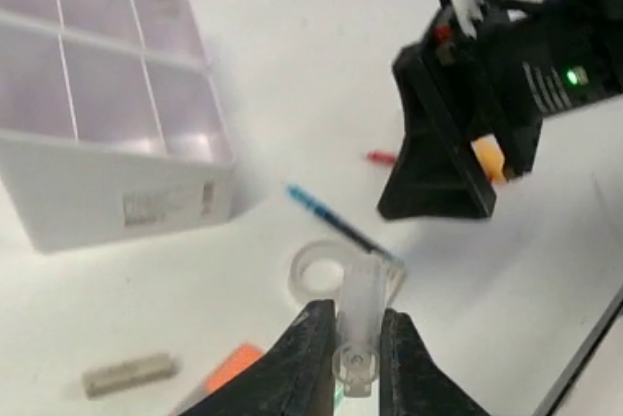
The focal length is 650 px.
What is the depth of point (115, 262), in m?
0.463
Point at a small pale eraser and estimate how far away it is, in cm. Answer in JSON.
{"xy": [124, 375], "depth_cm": 40.6}
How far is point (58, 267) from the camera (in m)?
0.451
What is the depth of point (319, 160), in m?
0.557
